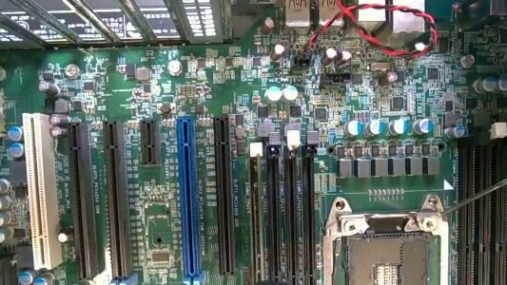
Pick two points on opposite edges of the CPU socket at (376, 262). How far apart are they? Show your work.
Actual size ≈ 7.8 cm
Opposite edges: (323, 263), (448, 261)
Apparent size = √((448 − 323)² + (263 − 261)²) = 125 px
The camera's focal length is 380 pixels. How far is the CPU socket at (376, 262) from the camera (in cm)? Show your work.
Distance = focal length × actual size ÷ apparent size = 380 × 7.8 ÷ 125 = 23.7 cm
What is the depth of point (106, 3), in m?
0.214
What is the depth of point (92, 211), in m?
0.218
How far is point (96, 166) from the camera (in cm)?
21.9
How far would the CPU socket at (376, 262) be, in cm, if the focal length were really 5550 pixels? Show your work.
Distance = focal length × actual size ÷ apparent size = 5550 × 7.8 ÷ 125 = 346.3 cm
